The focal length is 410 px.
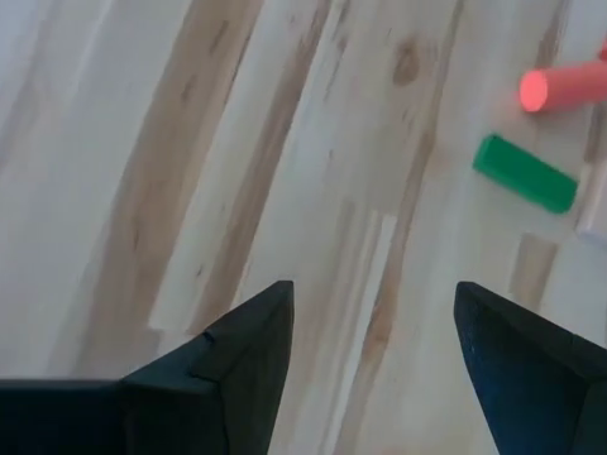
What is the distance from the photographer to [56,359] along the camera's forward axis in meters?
0.250

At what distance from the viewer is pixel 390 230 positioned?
278 millimetres

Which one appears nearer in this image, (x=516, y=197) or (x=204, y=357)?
(x=204, y=357)

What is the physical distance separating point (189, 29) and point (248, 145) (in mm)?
88

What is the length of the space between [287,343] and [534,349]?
0.054m

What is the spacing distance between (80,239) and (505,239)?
0.281 m

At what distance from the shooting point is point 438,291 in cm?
27.6

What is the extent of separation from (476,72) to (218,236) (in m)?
0.224

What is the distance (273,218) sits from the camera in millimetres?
271

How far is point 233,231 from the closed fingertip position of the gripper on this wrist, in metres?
0.174

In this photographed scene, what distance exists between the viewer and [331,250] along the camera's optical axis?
0.272 meters

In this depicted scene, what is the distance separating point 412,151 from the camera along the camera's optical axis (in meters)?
0.286

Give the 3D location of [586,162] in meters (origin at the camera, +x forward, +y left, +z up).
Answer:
(0.299, -0.221, 0.051)

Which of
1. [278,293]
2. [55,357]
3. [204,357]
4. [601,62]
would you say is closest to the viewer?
[204,357]

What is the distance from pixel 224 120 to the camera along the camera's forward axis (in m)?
0.276

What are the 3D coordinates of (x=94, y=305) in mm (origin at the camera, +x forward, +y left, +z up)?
(255, 124, -46)

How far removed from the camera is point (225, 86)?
0.279m

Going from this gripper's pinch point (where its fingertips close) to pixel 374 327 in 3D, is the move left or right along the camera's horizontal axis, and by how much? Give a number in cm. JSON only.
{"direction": "right", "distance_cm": 2.7}

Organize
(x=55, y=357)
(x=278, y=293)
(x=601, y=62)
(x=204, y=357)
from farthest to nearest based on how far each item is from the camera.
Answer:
(x=601, y=62)
(x=55, y=357)
(x=278, y=293)
(x=204, y=357)

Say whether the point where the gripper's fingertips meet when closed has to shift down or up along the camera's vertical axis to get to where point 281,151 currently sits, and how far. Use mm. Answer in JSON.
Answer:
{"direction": "up", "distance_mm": 71}

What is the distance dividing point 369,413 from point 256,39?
262 millimetres

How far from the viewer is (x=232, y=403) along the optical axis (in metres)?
0.063

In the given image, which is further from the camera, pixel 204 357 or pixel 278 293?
pixel 278 293

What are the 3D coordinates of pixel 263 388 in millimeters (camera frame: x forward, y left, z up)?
(80, 8, -31)

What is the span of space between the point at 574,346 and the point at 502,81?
0.948 ft

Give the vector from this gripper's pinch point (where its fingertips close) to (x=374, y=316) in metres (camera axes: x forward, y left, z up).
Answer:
(0.162, -0.027, -0.039)

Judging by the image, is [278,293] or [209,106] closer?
[278,293]
